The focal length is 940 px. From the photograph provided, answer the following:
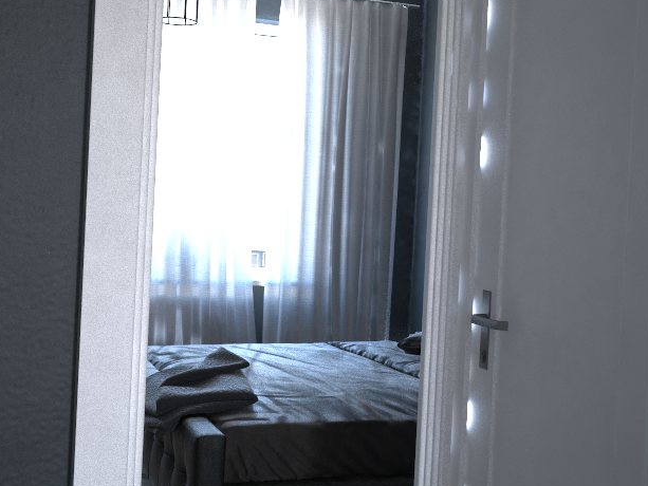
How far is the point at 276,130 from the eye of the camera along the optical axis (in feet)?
20.4

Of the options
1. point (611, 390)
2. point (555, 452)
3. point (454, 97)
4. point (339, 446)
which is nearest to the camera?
point (611, 390)

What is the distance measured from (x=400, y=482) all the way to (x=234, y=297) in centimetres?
276

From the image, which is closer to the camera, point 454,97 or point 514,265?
point 514,265

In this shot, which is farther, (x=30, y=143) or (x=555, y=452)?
(x=555, y=452)

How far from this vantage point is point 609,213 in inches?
81.6

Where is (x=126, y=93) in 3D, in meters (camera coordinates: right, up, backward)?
(-0.29, 0.22, -1.35)

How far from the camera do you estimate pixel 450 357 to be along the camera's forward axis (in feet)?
8.65

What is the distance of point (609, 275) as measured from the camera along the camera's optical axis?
2.07 metres

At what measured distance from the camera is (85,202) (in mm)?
1352

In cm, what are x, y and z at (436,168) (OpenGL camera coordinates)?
(31, 21, -263)

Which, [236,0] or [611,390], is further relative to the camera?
[236,0]

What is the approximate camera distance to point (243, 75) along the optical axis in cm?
609

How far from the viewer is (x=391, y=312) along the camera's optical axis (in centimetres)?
686

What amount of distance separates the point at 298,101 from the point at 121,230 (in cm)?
496

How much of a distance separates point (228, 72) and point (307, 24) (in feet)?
2.08

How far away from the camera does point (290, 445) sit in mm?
3491

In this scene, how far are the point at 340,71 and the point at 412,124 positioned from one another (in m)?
0.77

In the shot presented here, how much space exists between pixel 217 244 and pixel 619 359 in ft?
14.1

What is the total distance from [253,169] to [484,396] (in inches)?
170

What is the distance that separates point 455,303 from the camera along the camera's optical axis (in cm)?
263

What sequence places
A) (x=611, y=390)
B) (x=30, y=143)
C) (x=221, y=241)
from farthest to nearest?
1. (x=221, y=241)
2. (x=611, y=390)
3. (x=30, y=143)

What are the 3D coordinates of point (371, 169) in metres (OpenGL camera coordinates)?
(0.33, 0.51, -6.46)
